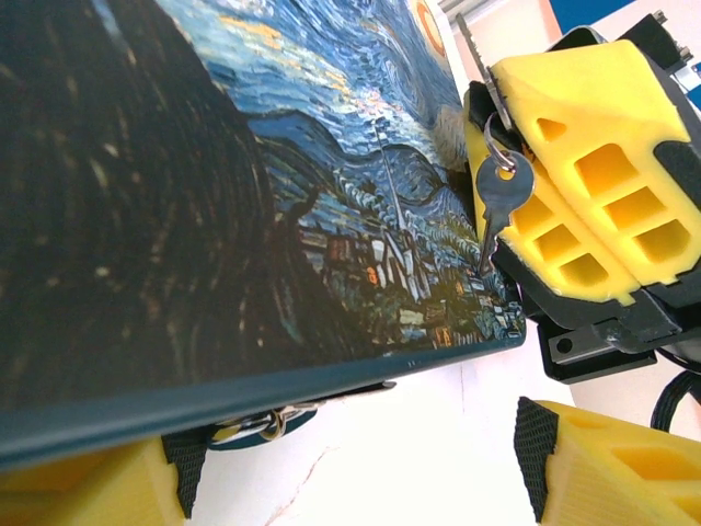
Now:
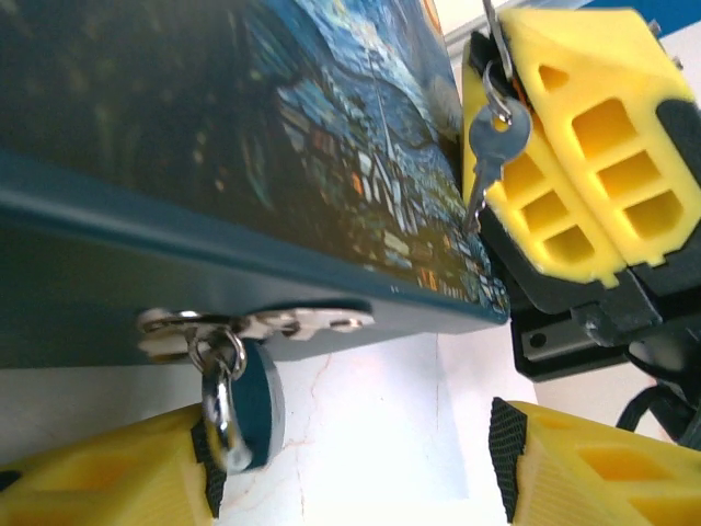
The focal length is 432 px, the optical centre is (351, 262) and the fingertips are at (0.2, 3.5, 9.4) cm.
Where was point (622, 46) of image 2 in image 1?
[617, 91]
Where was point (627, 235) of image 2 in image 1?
[638, 260]
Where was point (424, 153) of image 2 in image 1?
[434, 203]
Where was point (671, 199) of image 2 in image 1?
[679, 227]
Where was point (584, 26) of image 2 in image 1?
[579, 72]
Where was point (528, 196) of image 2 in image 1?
[539, 230]
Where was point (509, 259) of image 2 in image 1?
[525, 282]
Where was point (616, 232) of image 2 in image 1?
[627, 258]
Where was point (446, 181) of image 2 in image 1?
[457, 221]
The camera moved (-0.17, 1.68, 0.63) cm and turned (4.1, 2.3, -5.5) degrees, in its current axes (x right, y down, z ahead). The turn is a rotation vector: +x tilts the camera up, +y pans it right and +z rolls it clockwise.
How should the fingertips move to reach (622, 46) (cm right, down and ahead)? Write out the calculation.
Match in image 1: (617, 91)
Lens distortion: small
With the camera's turn undone = (617, 91) rotated by (-4.1, -2.3, 5.5) degrees = (601, 153)
Shift in y = 153 − 46 = 107 px
Pixels from centre = 153 − 262 = -109 px
Depth = (focal length × move down − pixels from centre × move ahead) ÷ shift = (432 × 1.68 − (-109) × 0.63) ÷ 107 = (725.76 − (-68.67)) ÷ 107 = 794.43 ÷ 107 = 7.4 cm
Right of the camera = (x − centre x) × depth ÷ focal length = (622 − 351) × 7.4 ÷ 432 = 4.6 cm
Down from the camera = (y − centre y) × depth ÷ focal length = (46 − 262) × 7.4 ÷ 432 = -3.7 cm
From the fingertips = (right, down, depth) − fingertips = (4.6, -3.7, 7.4) − (0.2, 3.5, 9.4) = (4.4, -7.2, -2.0) cm
Between the fingers? no
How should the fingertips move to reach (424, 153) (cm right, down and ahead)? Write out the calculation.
Match in image 1: (434, 203)
Lens distortion: small
With the camera's turn undone = (434, 203) rotated by (-4.1, -2.3, 5.5) degrees = (419, 242)
Shift in y = 242 − 153 = 89 px
Pixels from centre = 242 − 262 = -20 px
Depth = (focal length × move down − pixels from centre × move ahead) ÷ shift = (432 × 1.68 − (-20) × 0.63) ÷ 89 = (725.76 − (-12.6)) ÷ 89 = 738.36 ÷ 89 = 8.3 cm
Right of the camera = (x − centre x) × depth ÷ focal length = (424 − 351) × 8.3 ÷ 432 = 1.4 cm
Down from the camera = (y − centre y) × depth ÷ focal length = (153 − 262) × 8.3 ÷ 432 = -2.1 cm
From the fingertips = (right, down, depth) − fingertips = (1.4, -2.1, 8.3) − (0.2, 3.5, 9.4) = (1.2, -5.6, -1.1) cm
Between the fingers? no
